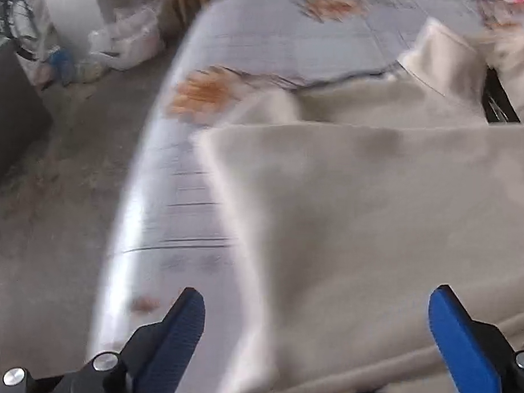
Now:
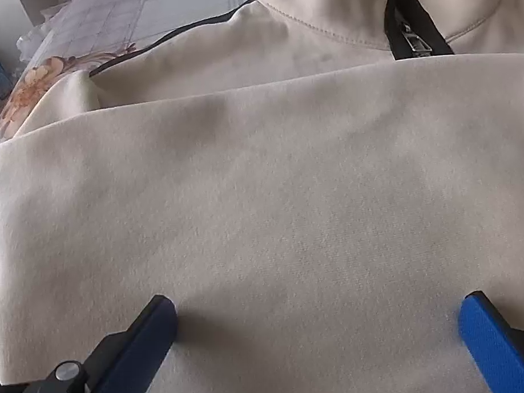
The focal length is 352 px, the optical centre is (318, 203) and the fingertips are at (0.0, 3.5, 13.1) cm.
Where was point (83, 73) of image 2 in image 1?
[284, 92]
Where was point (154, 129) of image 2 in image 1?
[354, 142]
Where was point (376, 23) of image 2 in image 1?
[477, 96]
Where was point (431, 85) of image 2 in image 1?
[511, 142]
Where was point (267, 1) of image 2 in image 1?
[411, 70]
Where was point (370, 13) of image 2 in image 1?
[474, 90]
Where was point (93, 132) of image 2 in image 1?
[313, 135]
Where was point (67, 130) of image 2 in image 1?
[291, 131]
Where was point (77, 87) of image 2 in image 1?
[287, 102]
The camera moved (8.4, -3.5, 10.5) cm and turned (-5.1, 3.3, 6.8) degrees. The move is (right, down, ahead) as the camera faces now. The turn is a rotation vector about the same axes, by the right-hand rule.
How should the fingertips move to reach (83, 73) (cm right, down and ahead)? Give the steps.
Match in image 1: (284, 92)
Lens distortion: too large to triangulate
Depth ≈ 16.1 cm
Right of the camera ≈ -13.7 cm
Down from the camera ≈ -7.5 cm
From the fingertips = (right, down, depth) - fingertips = (-13.7, -7.5, 16.1) - (0.0, 3.5, 13.1) = (-13.7, -11.0, 3.0) cm
Would closing now pinch that exact spot? no
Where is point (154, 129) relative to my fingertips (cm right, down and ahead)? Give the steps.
Match in image 1: (354, 142)
Lens distortion: too large to triangulate
Depth ≈ 14.2 cm
Right of the camera ≈ -7.3 cm
Down from the camera ≈ -3.3 cm
From the fingertips = (right, down, depth) - fingertips = (-7.3, -3.3, 14.2) - (0.0, 3.5, 13.1) = (-7.3, -6.8, 1.1) cm
Would closing now pinch that exact spot? no
